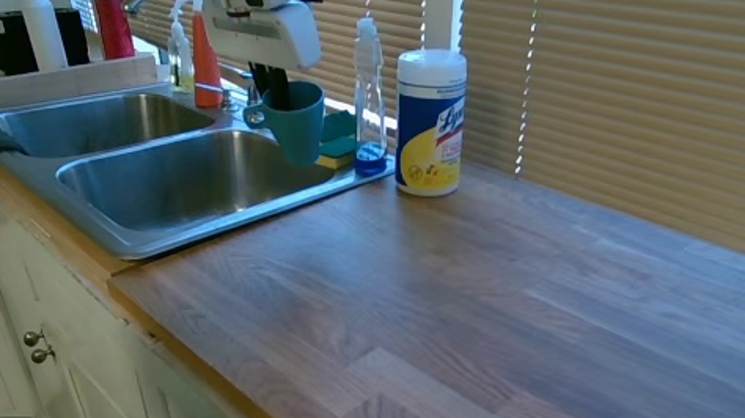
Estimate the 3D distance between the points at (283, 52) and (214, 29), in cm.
14.5
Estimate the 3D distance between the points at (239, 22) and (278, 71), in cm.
7.5
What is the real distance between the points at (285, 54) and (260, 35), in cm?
4.7
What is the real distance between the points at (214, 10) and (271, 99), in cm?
13.2
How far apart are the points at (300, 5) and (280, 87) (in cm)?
12.8
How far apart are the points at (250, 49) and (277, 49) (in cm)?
5.9
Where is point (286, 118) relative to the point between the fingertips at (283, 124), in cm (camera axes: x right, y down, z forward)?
0.6, -0.6, -1.3
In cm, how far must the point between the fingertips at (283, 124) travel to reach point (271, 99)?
4.4
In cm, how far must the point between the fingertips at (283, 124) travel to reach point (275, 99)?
4.8
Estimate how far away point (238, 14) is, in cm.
76.3
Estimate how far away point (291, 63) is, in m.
0.763
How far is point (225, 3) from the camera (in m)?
0.747
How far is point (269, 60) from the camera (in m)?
0.792
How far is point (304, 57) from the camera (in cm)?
74.8
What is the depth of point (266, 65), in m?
0.815
